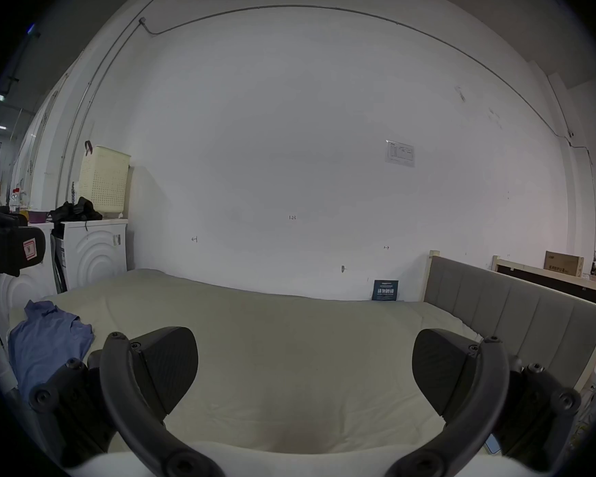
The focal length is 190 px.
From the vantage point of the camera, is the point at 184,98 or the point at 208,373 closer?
the point at 208,373

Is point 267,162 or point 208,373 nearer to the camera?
point 208,373

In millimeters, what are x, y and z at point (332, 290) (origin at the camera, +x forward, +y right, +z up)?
(1187, 215, -329)

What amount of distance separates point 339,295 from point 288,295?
32.9 cm

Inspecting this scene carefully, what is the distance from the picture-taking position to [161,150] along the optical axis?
3.777ft

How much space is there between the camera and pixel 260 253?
118.1 centimetres

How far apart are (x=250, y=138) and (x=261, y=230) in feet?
1.971

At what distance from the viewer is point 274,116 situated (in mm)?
1113

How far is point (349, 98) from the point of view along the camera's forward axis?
3.562 ft

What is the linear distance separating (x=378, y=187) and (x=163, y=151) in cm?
156.1

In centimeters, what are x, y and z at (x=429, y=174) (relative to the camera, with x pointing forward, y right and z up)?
(111.4, 92.5, 45.3)

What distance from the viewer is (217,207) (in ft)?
3.840

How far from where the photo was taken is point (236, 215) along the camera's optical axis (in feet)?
3.839

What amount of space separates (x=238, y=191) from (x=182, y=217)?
1.474ft

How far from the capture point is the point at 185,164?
1155mm

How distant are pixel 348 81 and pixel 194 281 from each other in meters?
1.756

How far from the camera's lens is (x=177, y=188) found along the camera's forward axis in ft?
3.839

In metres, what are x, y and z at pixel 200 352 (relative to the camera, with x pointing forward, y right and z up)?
(0.502, -0.315, -0.361)

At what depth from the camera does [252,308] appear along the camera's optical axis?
900 mm

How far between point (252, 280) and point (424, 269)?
3.821 feet

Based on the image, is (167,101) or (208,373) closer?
(208,373)
